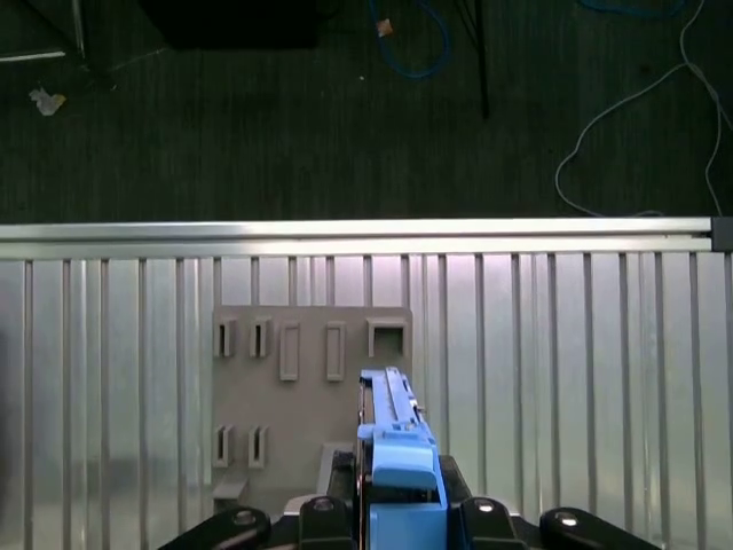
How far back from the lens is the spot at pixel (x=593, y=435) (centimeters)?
About 49 cm.
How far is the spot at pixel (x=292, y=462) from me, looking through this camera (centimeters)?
About 47 cm.
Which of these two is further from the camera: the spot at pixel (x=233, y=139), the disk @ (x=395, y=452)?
The spot at pixel (x=233, y=139).
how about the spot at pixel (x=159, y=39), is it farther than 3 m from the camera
No.
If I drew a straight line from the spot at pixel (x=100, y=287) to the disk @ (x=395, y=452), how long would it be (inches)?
About 18 in.
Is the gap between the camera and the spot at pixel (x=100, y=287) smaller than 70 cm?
Yes.
